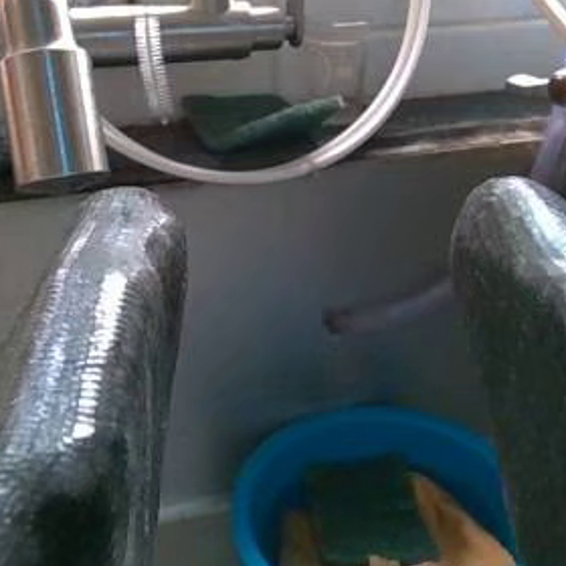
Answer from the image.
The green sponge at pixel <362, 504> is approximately 6 cm in width.
